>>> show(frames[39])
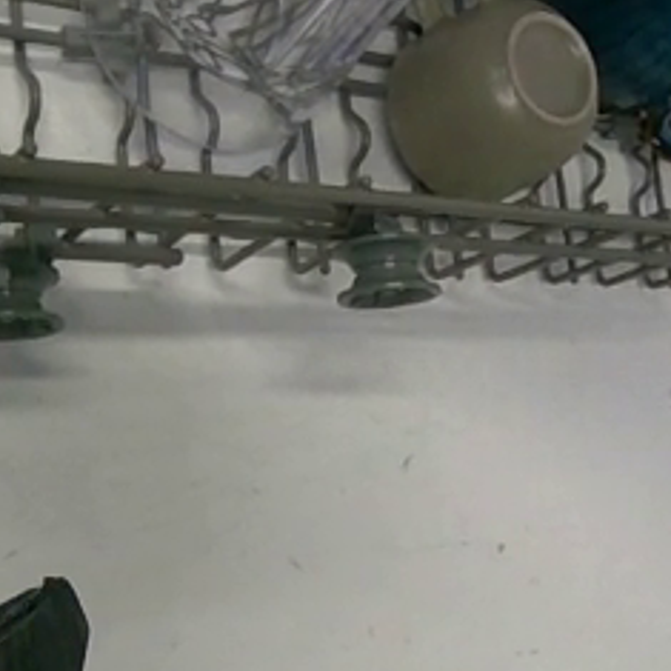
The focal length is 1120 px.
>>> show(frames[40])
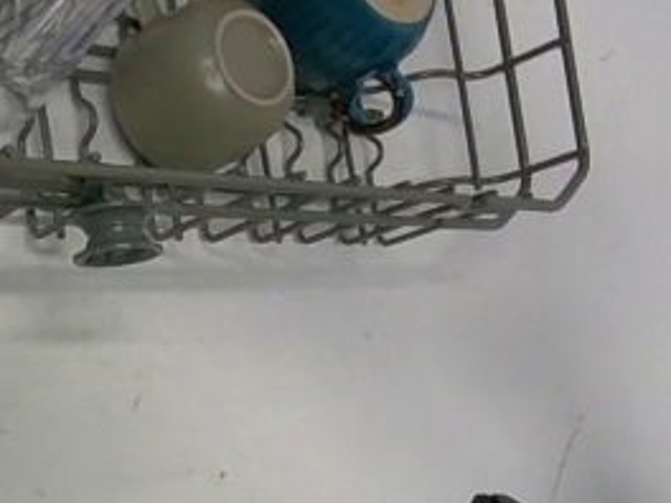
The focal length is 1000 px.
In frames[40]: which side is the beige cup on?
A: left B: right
A
